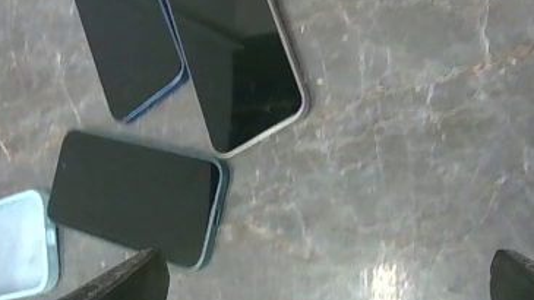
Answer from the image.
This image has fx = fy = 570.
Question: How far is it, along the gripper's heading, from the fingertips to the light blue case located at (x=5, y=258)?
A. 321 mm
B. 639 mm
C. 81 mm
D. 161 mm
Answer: D

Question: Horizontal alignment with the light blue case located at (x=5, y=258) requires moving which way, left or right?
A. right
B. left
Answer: B

